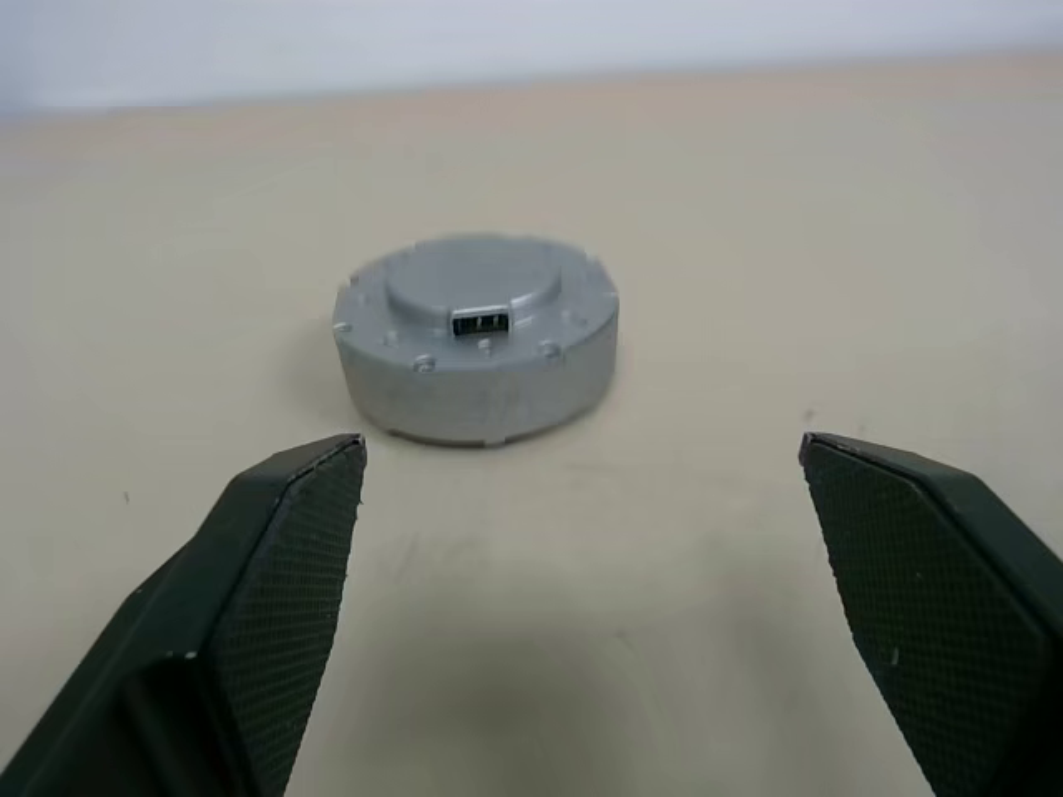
Not the length, the width: how wide is the lid at (472, 286)?
Answer: 7.9 centimeters
The lid at (472, 286) is how far from the camera?
Answer: 18.3 centimeters
